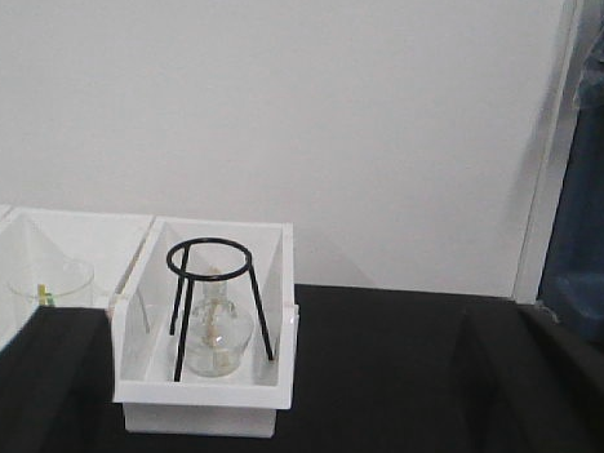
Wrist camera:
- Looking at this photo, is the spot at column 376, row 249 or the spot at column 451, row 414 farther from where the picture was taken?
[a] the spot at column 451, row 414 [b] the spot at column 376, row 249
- b
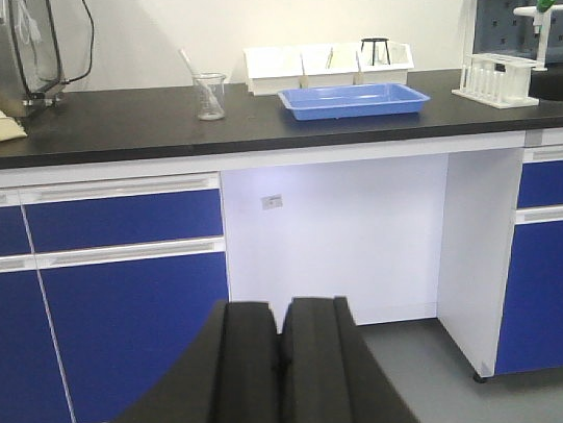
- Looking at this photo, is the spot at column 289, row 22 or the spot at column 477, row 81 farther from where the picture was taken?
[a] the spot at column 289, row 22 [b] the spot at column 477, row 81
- a
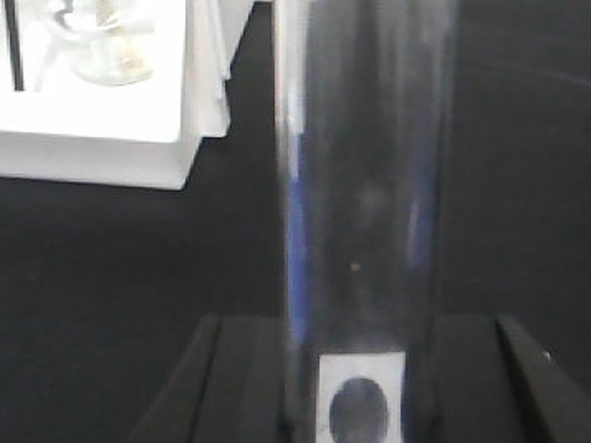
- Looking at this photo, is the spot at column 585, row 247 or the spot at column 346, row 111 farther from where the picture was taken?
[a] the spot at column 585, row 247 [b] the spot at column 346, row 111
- a
